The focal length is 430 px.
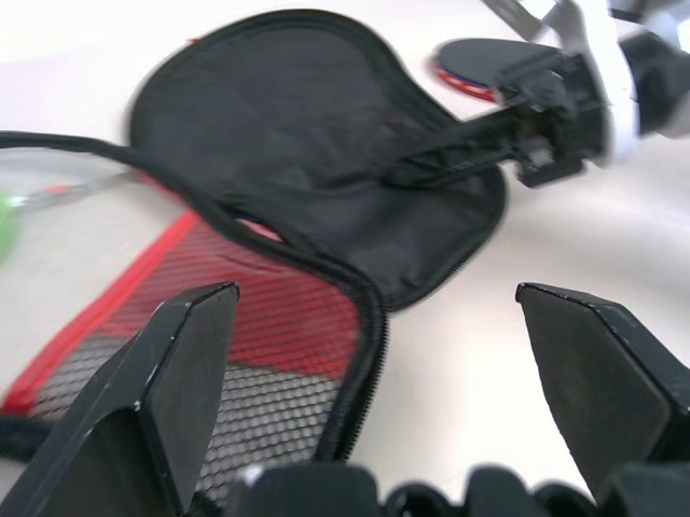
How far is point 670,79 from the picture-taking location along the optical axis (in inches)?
7.15

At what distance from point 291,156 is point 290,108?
5.4 centimetres

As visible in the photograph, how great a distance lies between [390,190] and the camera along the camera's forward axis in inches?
10.64

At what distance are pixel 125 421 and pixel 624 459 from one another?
7.5 centimetres

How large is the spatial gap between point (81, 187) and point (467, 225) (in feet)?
0.807

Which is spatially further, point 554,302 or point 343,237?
point 343,237

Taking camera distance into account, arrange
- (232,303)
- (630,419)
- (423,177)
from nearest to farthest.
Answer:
1. (630,419)
2. (232,303)
3. (423,177)

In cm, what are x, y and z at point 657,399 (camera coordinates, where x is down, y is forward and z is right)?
(2.0, 6.0, 4.5)

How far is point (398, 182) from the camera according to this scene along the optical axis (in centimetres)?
26.5

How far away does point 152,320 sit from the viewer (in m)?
0.073

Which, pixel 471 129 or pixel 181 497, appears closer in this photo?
pixel 181 497

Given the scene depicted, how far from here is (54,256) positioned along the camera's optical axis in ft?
0.770

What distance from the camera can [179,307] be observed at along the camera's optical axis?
0.076 m

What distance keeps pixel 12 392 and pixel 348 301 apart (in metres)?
0.140

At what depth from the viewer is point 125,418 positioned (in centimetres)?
5.7

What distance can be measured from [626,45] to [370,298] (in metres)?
0.159

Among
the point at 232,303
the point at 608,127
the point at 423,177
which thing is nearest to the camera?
the point at 232,303

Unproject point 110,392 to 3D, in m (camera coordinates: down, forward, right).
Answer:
(0.019, 0.059, -0.033)

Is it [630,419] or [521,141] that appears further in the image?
[521,141]

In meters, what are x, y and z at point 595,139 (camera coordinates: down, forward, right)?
(-0.056, 0.194, 0.116)

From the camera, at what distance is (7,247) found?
23.7 cm

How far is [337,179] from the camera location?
0.269m
